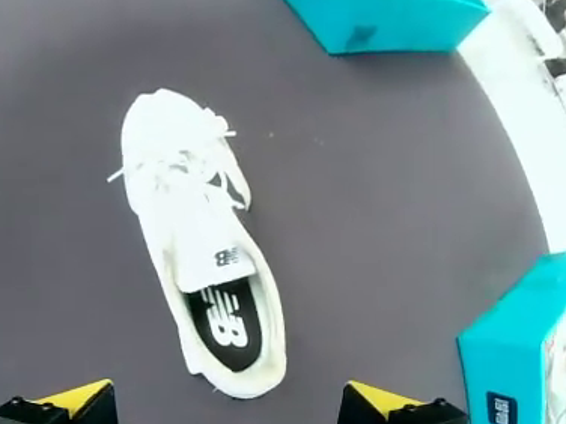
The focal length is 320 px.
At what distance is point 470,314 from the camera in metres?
0.365

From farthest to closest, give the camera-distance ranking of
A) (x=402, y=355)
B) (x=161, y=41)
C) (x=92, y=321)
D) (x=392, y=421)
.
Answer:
1. (x=161, y=41)
2. (x=402, y=355)
3. (x=92, y=321)
4. (x=392, y=421)

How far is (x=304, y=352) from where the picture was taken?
0.980ft

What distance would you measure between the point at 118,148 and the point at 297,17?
0.324 meters

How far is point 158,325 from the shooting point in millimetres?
270

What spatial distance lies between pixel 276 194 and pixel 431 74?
0.365 m

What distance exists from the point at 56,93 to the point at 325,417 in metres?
0.499

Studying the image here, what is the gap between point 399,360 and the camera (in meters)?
0.323

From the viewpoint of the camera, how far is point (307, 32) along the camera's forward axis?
413 mm

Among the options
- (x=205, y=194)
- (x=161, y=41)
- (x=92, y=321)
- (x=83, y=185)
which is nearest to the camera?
(x=205, y=194)

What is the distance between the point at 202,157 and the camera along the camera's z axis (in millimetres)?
249

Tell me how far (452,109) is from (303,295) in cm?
39.2

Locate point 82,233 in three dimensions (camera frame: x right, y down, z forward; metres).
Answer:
(-0.200, 0.015, 0.273)

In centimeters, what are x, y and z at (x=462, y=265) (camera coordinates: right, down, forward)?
(24.7, 5.9, 37.8)

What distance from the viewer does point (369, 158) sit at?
1.234 feet

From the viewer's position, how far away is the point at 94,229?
27.8 centimetres

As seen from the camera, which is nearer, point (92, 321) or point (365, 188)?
point (92, 321)

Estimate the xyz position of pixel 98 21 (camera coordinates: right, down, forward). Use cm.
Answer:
(-24.5, -29.7, 34.7)

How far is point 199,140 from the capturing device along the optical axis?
0.838ft

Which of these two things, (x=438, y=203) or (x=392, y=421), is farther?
(x=438, y=203)

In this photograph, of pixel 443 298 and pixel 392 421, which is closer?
pixel 392 421

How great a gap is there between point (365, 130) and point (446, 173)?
135 millimetres

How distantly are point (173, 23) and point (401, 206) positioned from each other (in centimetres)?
38.2
